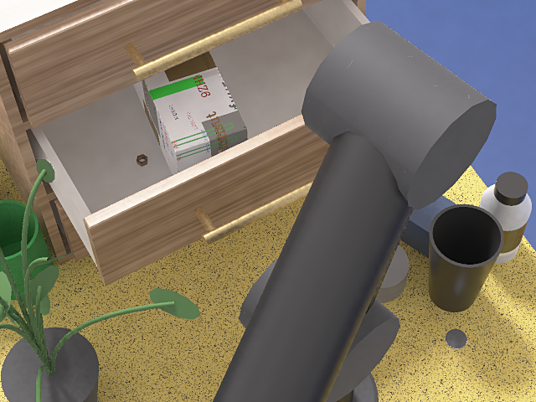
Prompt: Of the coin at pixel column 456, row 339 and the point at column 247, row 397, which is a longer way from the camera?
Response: My answer is the coin at pixel column 456, row 339.

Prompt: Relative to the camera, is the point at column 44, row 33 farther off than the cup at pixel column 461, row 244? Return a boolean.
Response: False

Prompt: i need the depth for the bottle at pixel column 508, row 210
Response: About 1.030m from the camera.

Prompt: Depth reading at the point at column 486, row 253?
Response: Estimated at 1.036m.

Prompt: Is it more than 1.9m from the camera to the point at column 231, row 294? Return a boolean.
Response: False

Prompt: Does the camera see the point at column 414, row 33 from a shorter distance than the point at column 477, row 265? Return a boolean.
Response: False

